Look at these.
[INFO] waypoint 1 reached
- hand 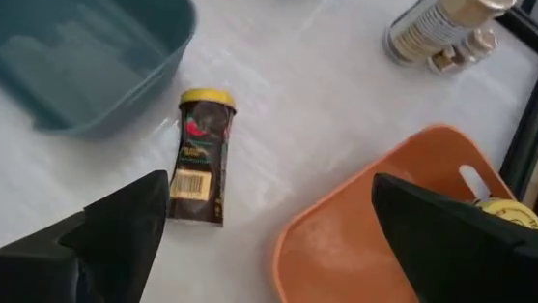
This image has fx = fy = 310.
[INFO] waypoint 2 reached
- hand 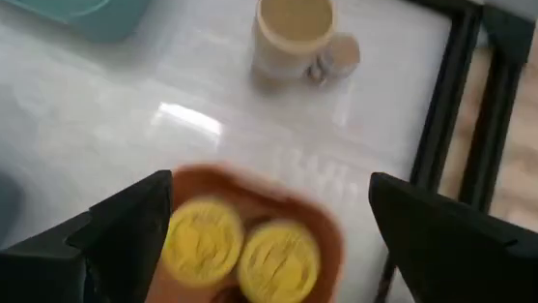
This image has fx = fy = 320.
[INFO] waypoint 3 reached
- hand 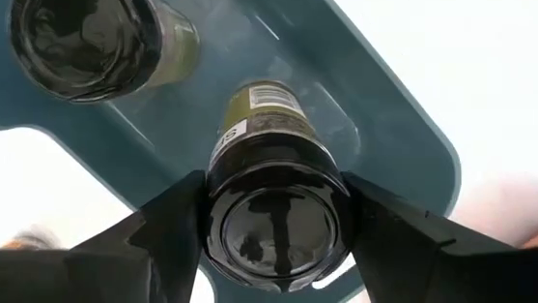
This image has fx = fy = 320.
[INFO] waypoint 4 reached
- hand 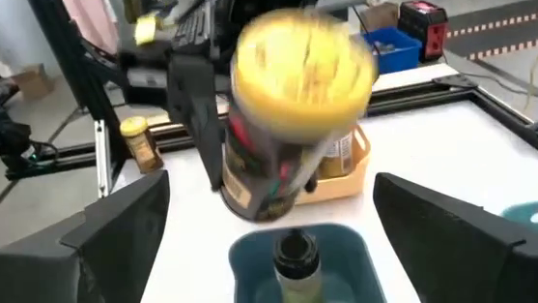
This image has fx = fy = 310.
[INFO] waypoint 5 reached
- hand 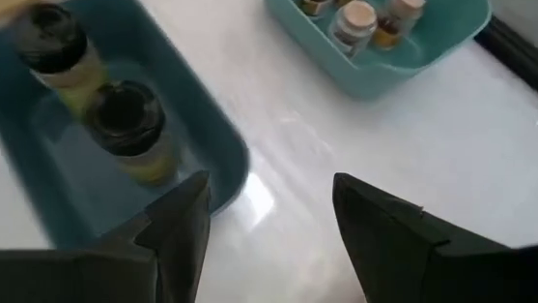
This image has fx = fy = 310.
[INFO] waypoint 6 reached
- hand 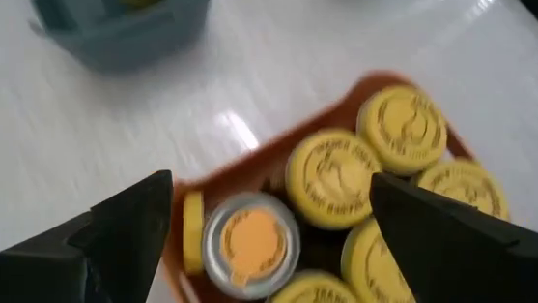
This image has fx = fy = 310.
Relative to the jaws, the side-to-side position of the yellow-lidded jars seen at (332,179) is 34 mm right.
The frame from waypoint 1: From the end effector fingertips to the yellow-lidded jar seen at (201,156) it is 139 mm.
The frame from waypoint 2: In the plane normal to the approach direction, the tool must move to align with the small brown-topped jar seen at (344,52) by 79 mm right and 22 mm up.
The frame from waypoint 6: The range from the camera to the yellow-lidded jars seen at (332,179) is 161 mm.
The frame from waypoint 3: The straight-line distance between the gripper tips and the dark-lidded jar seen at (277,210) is 26 mm.
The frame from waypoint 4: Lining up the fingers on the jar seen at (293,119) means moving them 6 mm right and 23 mm up.
